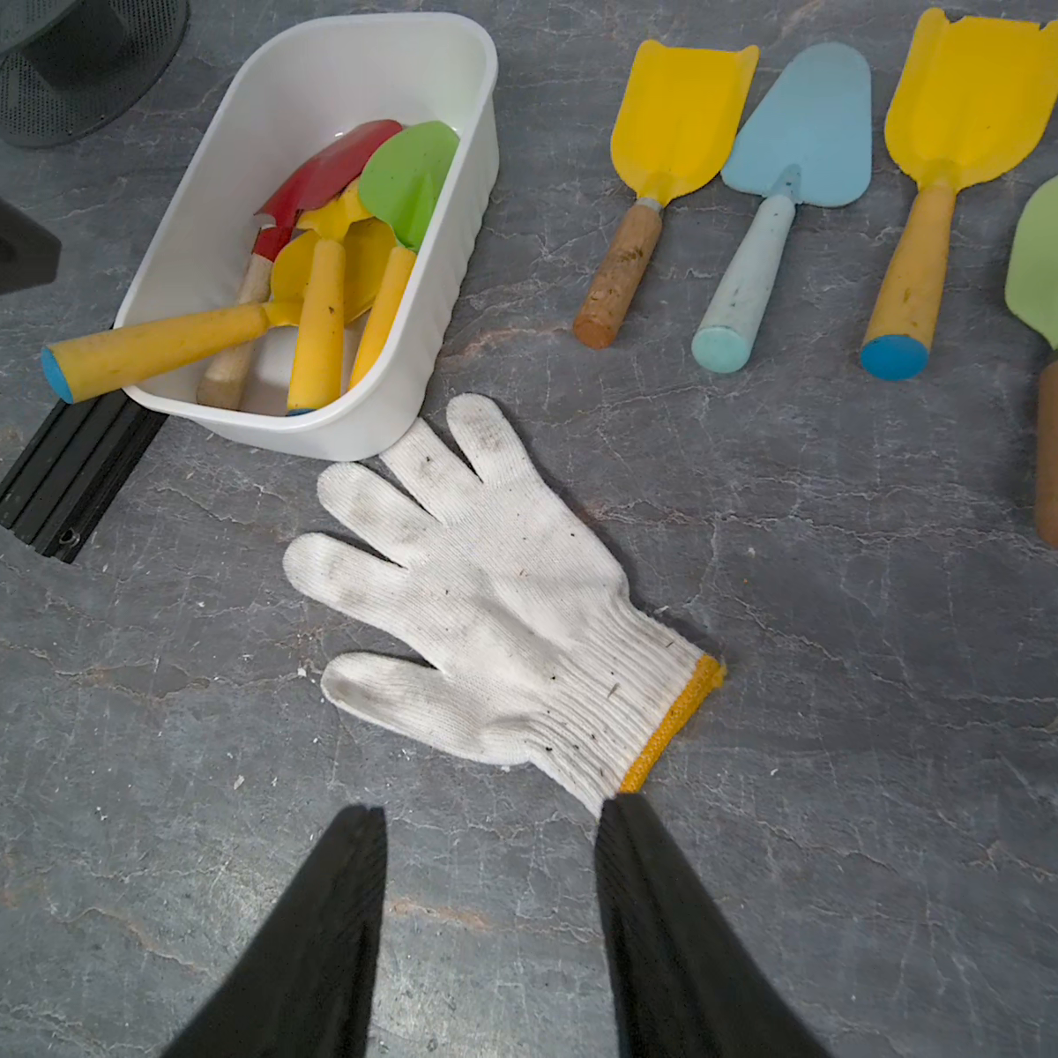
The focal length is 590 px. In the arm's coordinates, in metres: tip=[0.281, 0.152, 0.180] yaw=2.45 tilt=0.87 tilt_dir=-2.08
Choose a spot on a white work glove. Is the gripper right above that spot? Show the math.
White work glove: at (559, 685)
Spot straight below the gripper: (574, 801)
Error right in the picture ≈ -0.004 m
Error up in the picture ≈ 0.044 m
Picture right, in the arm's axes = (cos(yaw), sin(yaw)) = (cos(2.45), sin(2.45)) = (-0.770, 0.638)
Picture up, in the arm's axes = (-sin(yaw), cos(yaw)) = (-0.638, -0.770)
Move = error right · picture right + error up · picture up = -0.004 · (-0.770, 0.638) + 0.044 · (-0.638, -0.770) = (-0.025, -0.036) m
Target = tip + move = (0.281, 0.152) + (-0.025, -0.036) = (0.256, 0.116) m
Distance to move = √((-0.025)² + (-0.036)²) = 0.044 m
Lined up (within 0.02 m)? 0.044 ≥ 0.02, so no
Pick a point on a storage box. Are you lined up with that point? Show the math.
Storage box: at (336, 75)
Spot straight below the gripper: (574, 801)
Error right in the picture ≈ -0.128 m
Error up in the picture ≈ 0.385 m
Picture right, in the arm's axes = (cos(yaw), sin(yaw)) = (cos(2.45), sin(2.45)) = (-0.770, 0.638)
Picture up, in the arm's axes = (-sin(yaw), cos(yaw)) = (-0.638, -0.770)
Move = error right · picture right + error up · picture up = -0.128 · (-0.770, 0.638) + 0.385 · (-0.638, -0.770) = (-0.147, -0.378) m
Target = tip + move = (0.281, 0.152) + (-0.147, -0.378) = (0.134, -0.226) m
Distance to move = √((-0.147)² + (-0.378)²) = 0.406 m
Lined up (within 0.02 m)? 0.406 ≥ 0.02, so no
